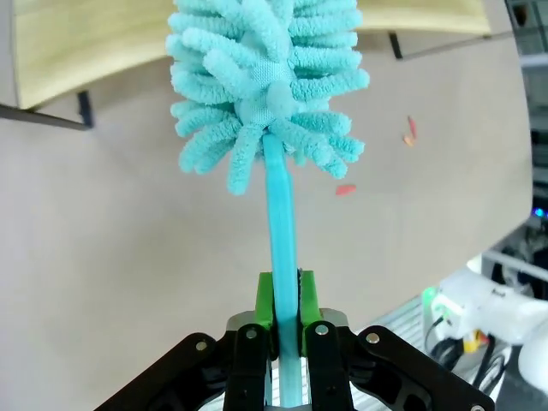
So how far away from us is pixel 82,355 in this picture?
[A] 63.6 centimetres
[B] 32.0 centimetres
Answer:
B
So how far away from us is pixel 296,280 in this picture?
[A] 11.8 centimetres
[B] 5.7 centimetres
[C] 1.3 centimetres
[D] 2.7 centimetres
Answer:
A
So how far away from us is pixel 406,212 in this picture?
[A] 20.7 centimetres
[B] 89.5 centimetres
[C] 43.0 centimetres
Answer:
C
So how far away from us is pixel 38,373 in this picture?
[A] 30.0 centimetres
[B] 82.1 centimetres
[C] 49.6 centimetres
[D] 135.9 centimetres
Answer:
A
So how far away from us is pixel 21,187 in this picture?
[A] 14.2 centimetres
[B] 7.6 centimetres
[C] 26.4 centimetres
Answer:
C
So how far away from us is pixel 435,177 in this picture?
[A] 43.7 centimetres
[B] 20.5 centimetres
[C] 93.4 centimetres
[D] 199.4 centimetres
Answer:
A
